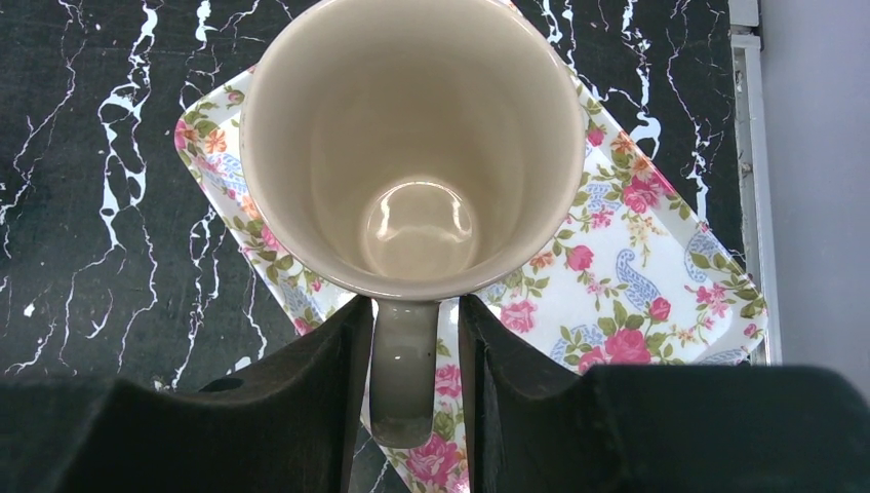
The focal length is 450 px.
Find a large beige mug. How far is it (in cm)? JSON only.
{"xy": [411, 125], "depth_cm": 16.2}
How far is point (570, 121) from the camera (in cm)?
12.0
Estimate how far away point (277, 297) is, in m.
0.232
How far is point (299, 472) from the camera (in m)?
0.071
